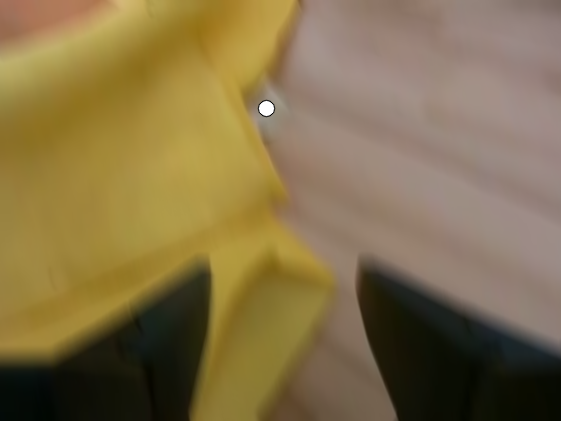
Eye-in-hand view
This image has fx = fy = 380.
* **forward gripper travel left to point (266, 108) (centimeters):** 11.7
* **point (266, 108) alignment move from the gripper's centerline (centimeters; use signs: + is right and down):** -0.5, -3.6
